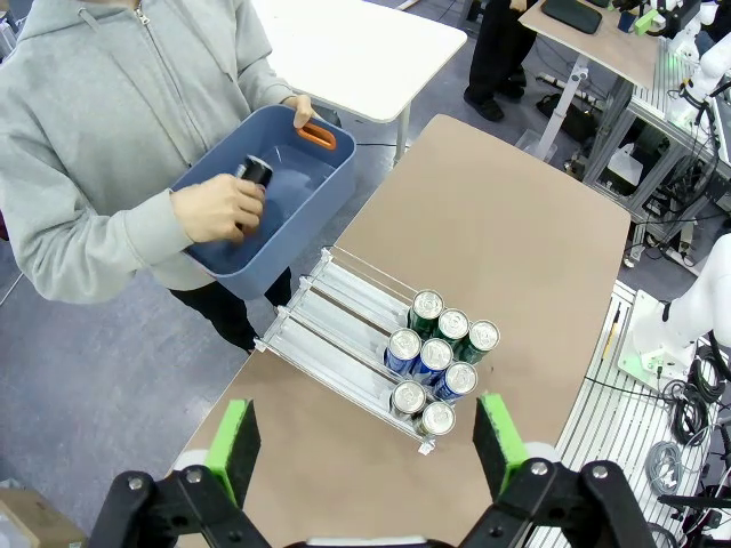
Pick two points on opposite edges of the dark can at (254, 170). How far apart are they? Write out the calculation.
True size ≈ 4.5 cm
Edges: (242, 165), (271, 177)
Apparent size = √((271 − 242)² + (177 − 165)²) = 31 px
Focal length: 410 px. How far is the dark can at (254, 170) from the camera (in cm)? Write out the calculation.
Depth = focal length × true size ÷ apparent size = 410 × 4.5 ÷ 31 = 59.5 cm
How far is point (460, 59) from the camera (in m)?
2.538
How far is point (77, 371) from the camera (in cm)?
158.2
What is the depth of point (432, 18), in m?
2.713
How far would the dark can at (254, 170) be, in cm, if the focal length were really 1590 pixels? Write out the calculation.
Depth = focal length × true size ÷ apparent size = 1590 × 4.5 ÷ 31 = 230.8 cm
